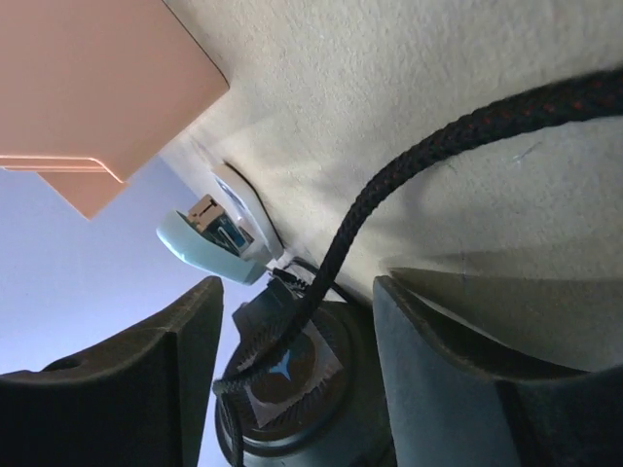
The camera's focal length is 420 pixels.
(1) In this picture, how far from the camera is point (291, 200) (mm)?
Solution: 177 millimetres
(2) In this picture, how far from the camera is point (403, 230) (mm)?
Solution: 110 millimetres
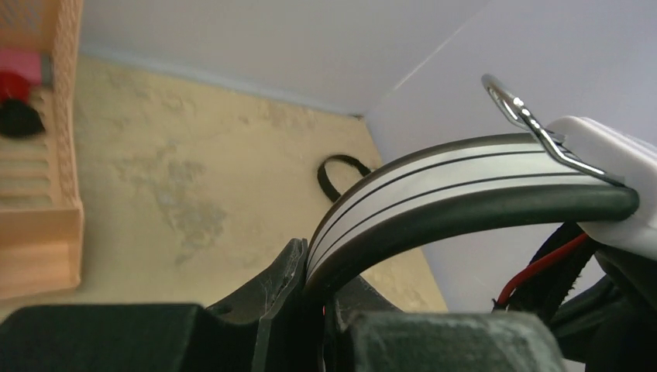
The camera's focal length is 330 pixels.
(3) In this picture, how far from the camera is point (269, 38) (mm)?
Solution: 611 millimetres
(4) In this picture, how far from the camera is point (428, 111) (mm)?
Solution: 838 millimetres
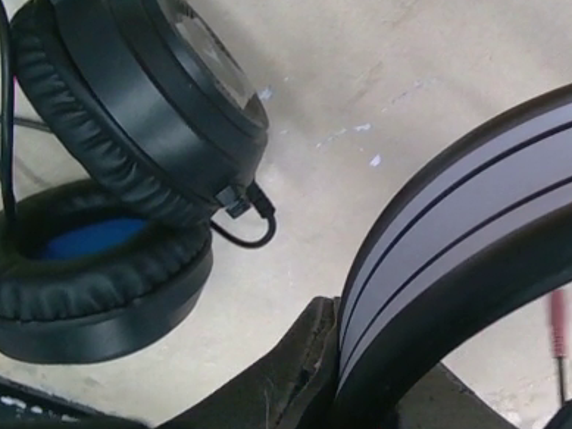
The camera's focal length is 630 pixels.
(5) In this picture, how far from the camera is point (61, 200) (mm)?
Solution: 308 millimetres
(6) In this picture, how far from the camera is point (328, 403) (mm)?
Solution: 87 millimetres
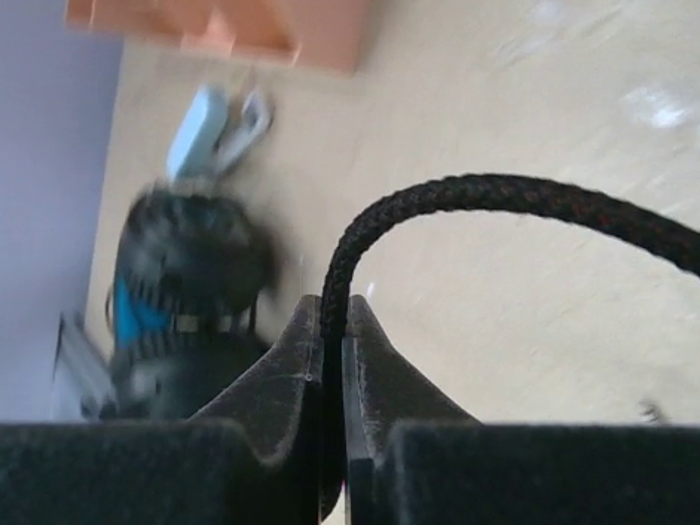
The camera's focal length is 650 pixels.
(7) In this picture, how far from the camera is point (208, 253) (mm)?
Solution: 395 millimetres
(8) In this picture, how far from the camera is point (3, 372) (mm)?
Solution: 801 millimetres
